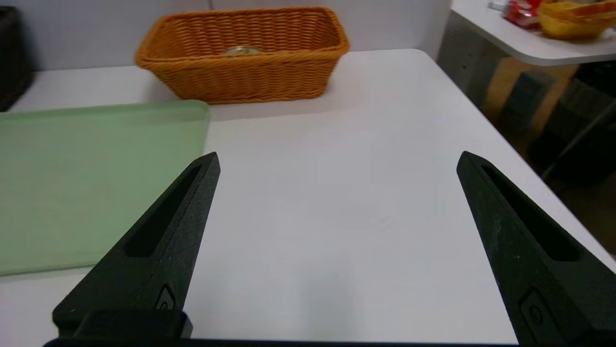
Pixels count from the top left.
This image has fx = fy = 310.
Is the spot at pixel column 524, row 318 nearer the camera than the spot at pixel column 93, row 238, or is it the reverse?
The spot at pixel column 524, row 318 is the nearer one.
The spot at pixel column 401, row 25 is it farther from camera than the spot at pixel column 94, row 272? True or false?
true
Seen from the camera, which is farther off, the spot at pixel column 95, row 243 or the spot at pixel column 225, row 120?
I'd go with the spot at pixel column 225, row 120.
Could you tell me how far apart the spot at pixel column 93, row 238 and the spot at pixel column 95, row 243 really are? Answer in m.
It's about 0.007 m.
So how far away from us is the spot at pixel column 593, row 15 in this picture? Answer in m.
About 0.601 m.
